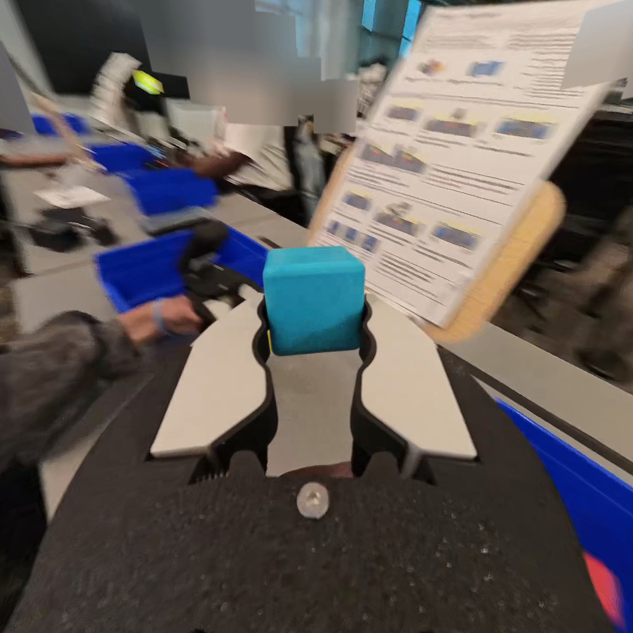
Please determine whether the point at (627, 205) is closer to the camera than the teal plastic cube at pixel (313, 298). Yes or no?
No.

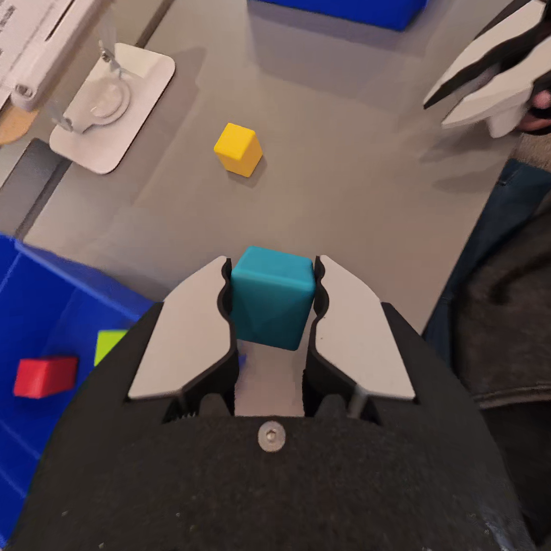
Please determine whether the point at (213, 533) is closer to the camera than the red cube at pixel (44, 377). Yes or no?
Yes.

